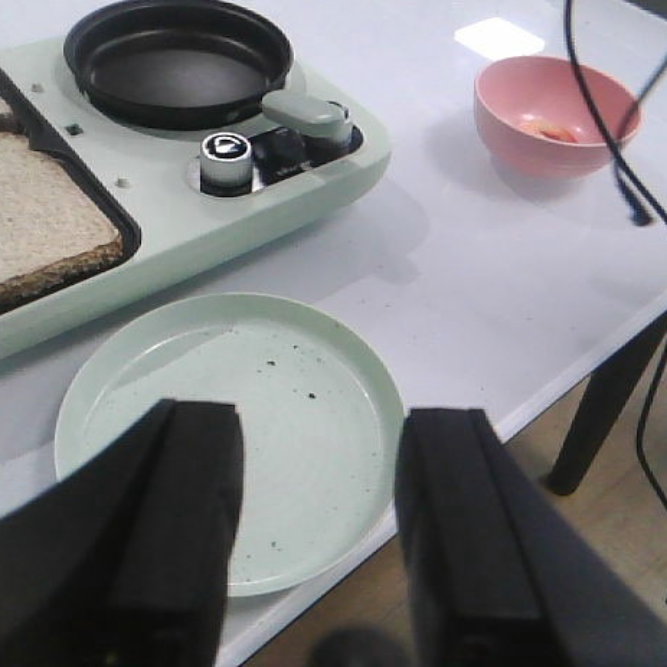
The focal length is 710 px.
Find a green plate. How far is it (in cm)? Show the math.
Pixel: (298, 394)
Edge pixels: (109, 337), (379, 524)
Size in pixels = √((379 − 109)² + (524 − 337)²) = 328 px
True size ≈ 18.3 cm
Distance = focal length × true size ÷ size in pixels = 710 × 18.3 ÷ 328 = 39.6 cm
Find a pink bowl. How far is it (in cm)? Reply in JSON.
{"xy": [520, 97], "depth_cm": 60.5}
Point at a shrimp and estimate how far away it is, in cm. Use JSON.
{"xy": [556, 127], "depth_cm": 60.8}
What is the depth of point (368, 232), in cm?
52.6
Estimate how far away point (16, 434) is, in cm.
38.5
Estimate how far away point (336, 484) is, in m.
0.378
